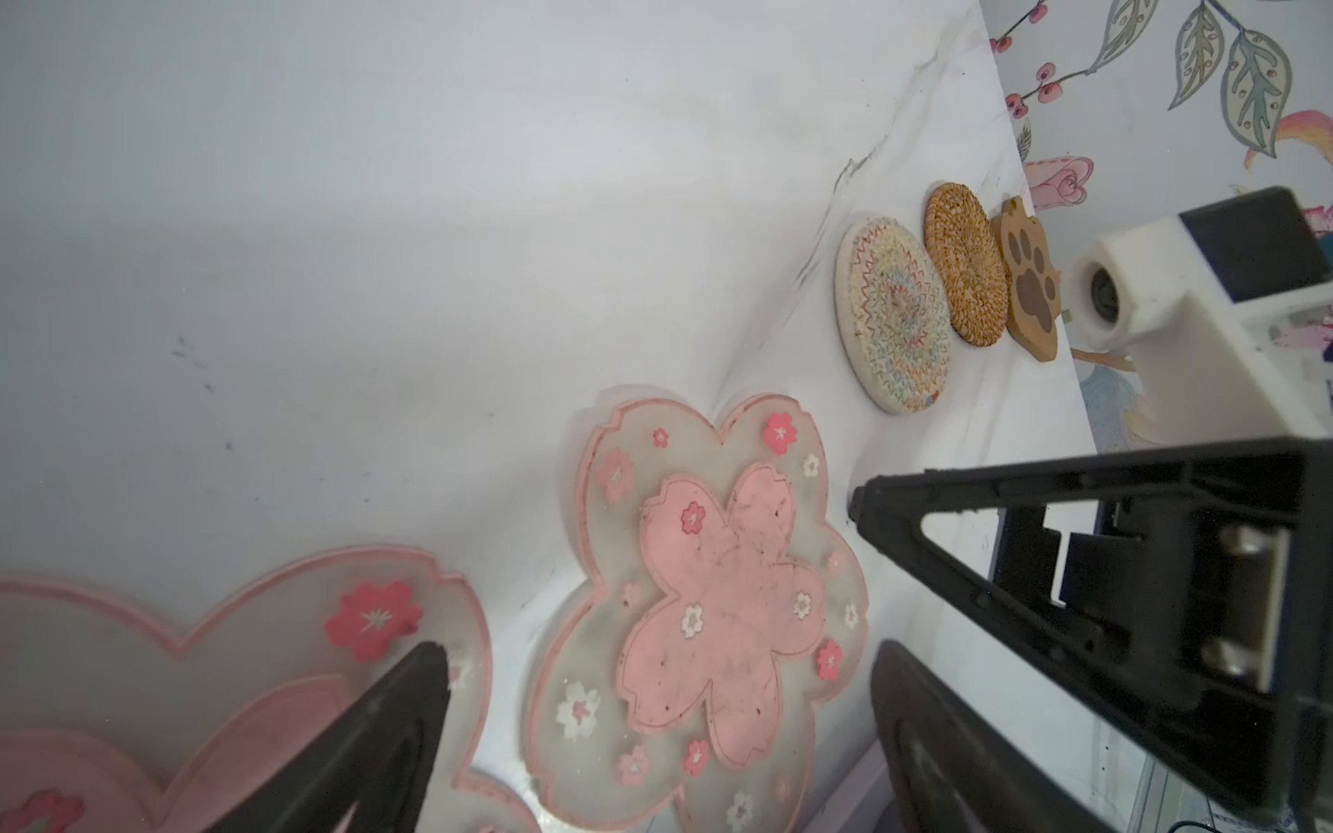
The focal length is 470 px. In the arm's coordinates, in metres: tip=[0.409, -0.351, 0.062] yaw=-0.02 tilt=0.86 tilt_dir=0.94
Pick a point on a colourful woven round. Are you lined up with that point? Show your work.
Colourful woven round: at (886, 279)
Where the gripper would land if it went straight down: (559, 626)
Error right in the image ≈ 0.177 m
Error up in the image ≈ 0.144 m
Image right, in the arm's axes = (cos(yaw), sin(yaw)) = (cos(-0.02), sin(-0.02)) = (1.000, -0.020)
Image up, in the arm's axes = (-sin(yaw), cos(yaw)) = (0.020, 1.000)
Move = error right * image right + error up * image up = 0.177 * (1.000, -0.020) + 0.144 * (0.020, 1.000) = (0.180, 0.140) m
New position = tip + move = (0.409, -0.351) + (0.180, 0.140) = (0.589, -0.211) m
Length of the move = sqrt(0.180^2 + 0.140^2) = 0.228 m
Lined up (within 0.02 m)? 0.228 >= 0.02, so no
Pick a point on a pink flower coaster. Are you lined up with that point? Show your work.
Pink flower coaster: at (710, 634)
Where the gripper would land if it went straight down: (559, 626)
Error right in the image ≈ 0.056 m
Error up in the image ≈ -0.010 m
Image right, in the arm's axes = (cos(yaw), sin(yaw)) = (cos(-0.02), sin(-0.02)) = (1.000, -0.020)
Image up, in the arm's axes = (-sin(yaw), cos(yaw)) = (0.020, 1.000)
Move = error right * image right + error up * image up = 0.056 * (1.000, -0.020) + (-0.010) * (0.020, 1.000) = (0.056, -0.011) m
New position = tip + move = (0.409, -0.351) + (0.056, -0.011) = (0.465, -0.362) m
Length of the move = sqrt(0.056^2 + (-0.011)^2) = 0.057 m
Lined up (within 0.02 m)? 0.057 >= 0.02, so no
